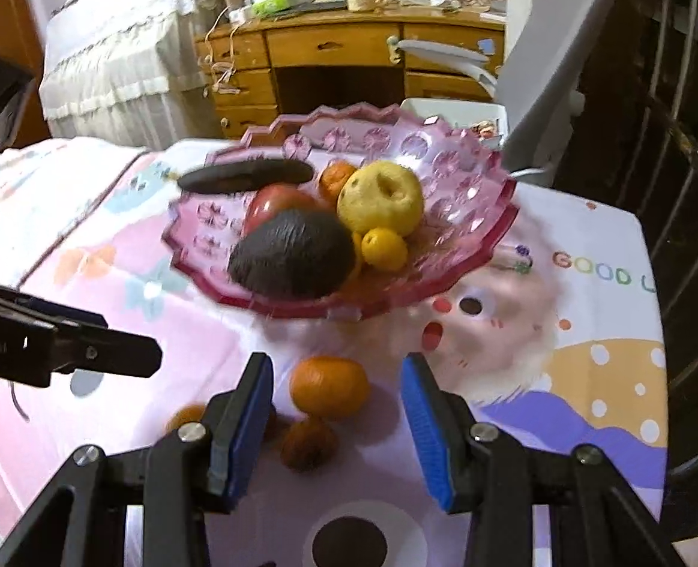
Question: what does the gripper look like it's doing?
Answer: It looks like it's lining up to pick up an orange fruit from the table, though the photo alone doesn't confirm that.

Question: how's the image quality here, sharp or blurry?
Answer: It's clear enough to make things out, but a bit soft and grainy.

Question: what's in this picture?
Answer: A gripper with blue-padded fingers is over a table with a colourful printed cover, with a pink scalloped bowl of fruit and a few loose fruits on it, and a wooden desk behind.

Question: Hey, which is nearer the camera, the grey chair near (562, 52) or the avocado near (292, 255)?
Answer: avocado

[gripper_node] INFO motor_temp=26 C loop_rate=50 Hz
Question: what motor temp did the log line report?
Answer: The log line reports a motor temp of 26 C.

